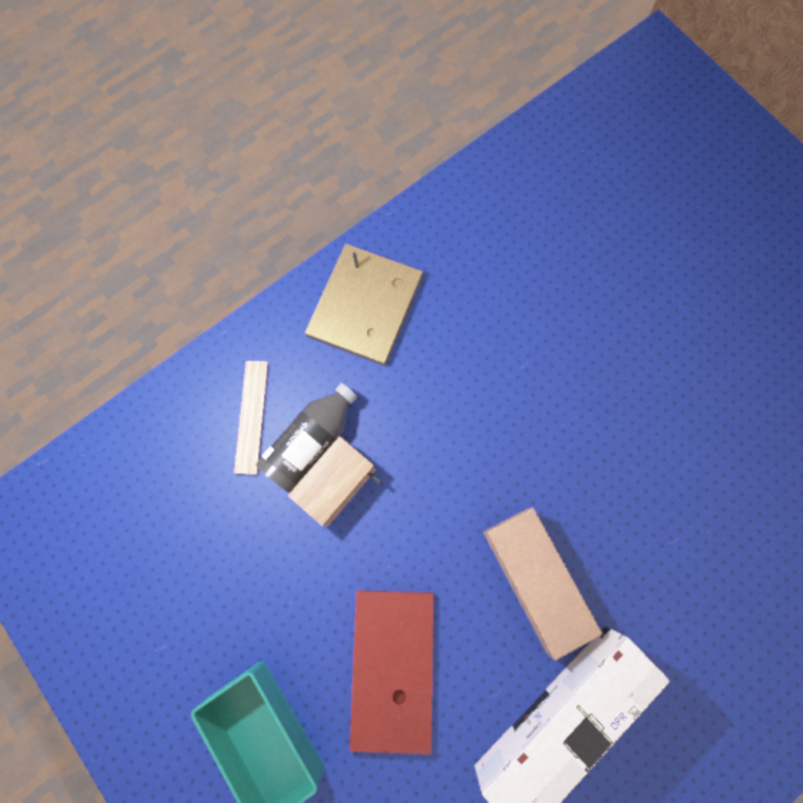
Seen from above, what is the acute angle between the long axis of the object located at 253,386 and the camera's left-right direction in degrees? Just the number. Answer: 87
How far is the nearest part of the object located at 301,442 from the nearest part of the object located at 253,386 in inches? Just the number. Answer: 0.4
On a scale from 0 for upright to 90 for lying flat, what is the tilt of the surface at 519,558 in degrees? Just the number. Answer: 90
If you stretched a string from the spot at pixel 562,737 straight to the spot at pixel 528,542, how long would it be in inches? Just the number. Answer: 8.7
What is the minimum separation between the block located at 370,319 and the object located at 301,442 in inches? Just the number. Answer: 2.1
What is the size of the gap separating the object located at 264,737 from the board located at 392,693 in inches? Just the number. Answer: 1.6
